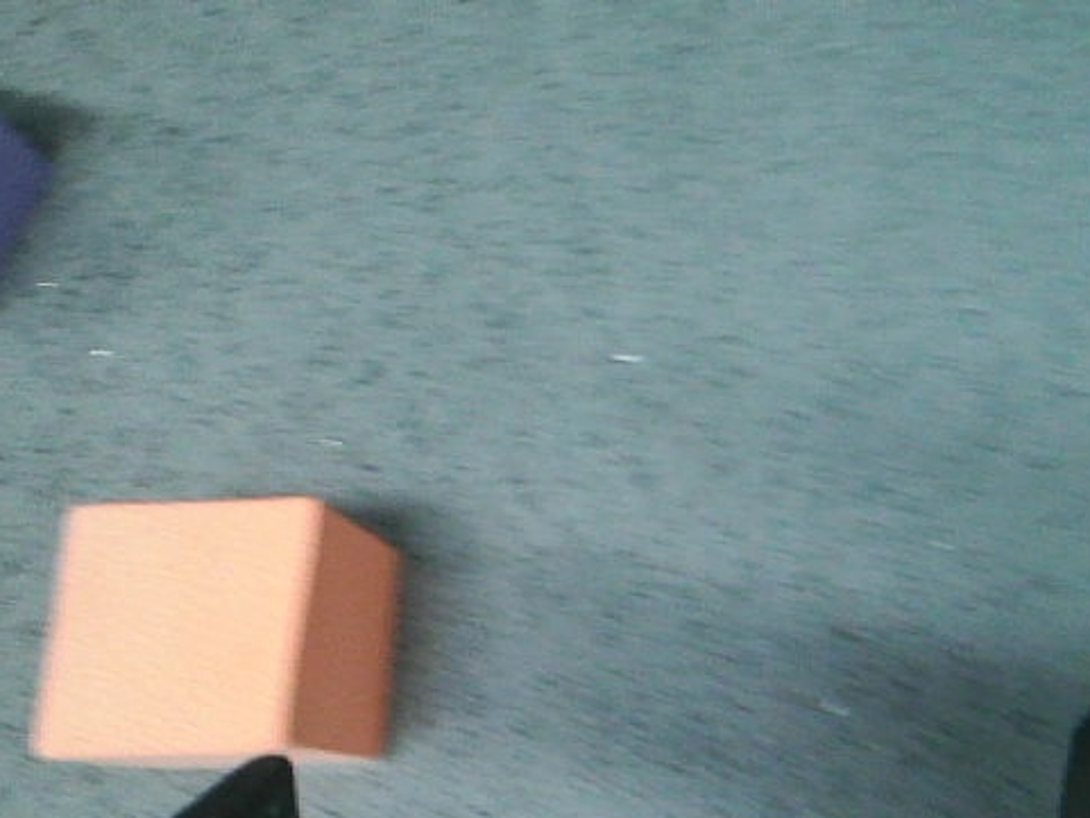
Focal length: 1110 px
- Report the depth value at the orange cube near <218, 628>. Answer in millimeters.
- The camera is 255 mm from the orange cube near <218, 628>.
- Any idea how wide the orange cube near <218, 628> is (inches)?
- Probably around 3.3 in.
